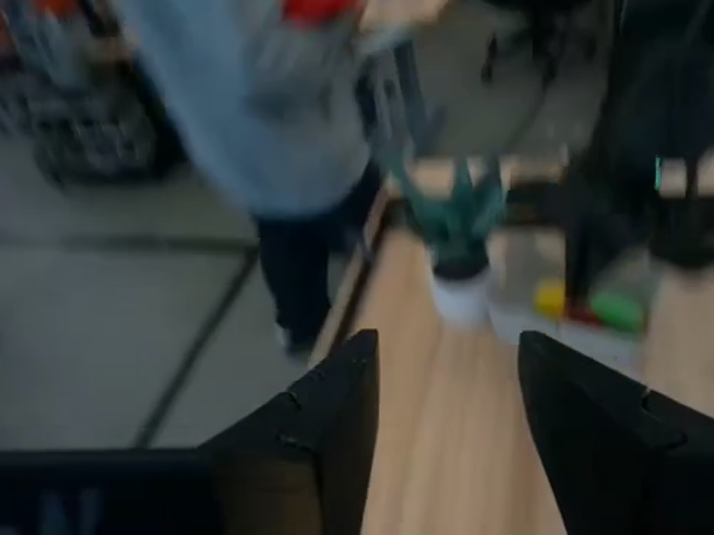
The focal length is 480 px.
Which is the closer of the two, the surface at (x=124, y=138) or the surface at (x=613, y=216)? -> The surface at (x=613, y=216).
What is the direct line distance between the surface at (x=613, y=216) and the surface at (x=677, y=318) (m)? -> 0.33 metres.
By what amount is the surface at (x=421, y=152) deeper than the surface at (x=121, y=445) (m)? -> 0.85 metres.
What's the distance between the surface at (x=421, y=152) and the surface at (x=424, y=58) (m)? -> 1.23 metres.
From where the camera sits, does the surface at (x=677, y=318) lie nearer than the surface at (x=177, y=216)? -> Yes.
Say the depth of the surface at (x=424, y=58). Measure in m. -> 3.51 metres.
Please give distance of the surface at (x=124, y=138) from the surface at (x=177, y=216). Measure in m. -> 0.62 metres.
